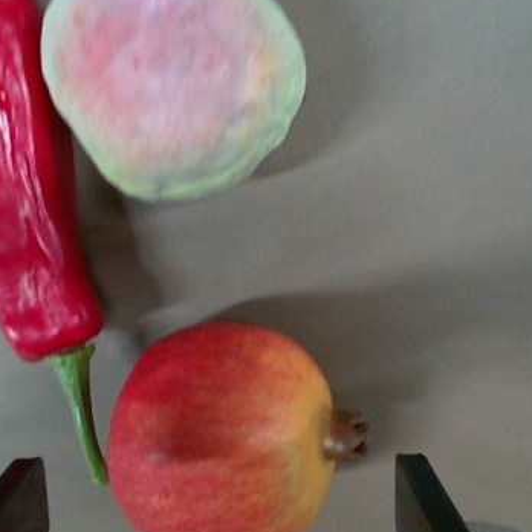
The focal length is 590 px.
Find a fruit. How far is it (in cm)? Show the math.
Location: (228, 441)
Endpoints: (133, 371), (315, 513)
Size in the image = sqrt((315 - 133)**2 + (513 - 371)**2) = 231 px
Physical size ~ 7.3 cm
Depth = focal length * physical size / size in the image = 590 * 7.3 / 231 = 18.6 cm
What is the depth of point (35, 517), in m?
0.142
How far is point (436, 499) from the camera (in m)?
0.124
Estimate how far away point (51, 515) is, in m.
0.270
